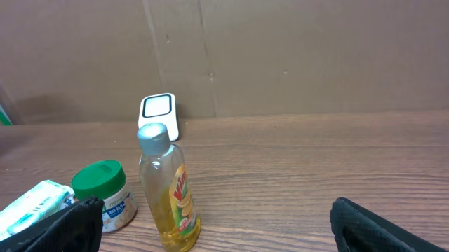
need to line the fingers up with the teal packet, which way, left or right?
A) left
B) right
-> A
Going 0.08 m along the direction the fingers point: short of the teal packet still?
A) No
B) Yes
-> B
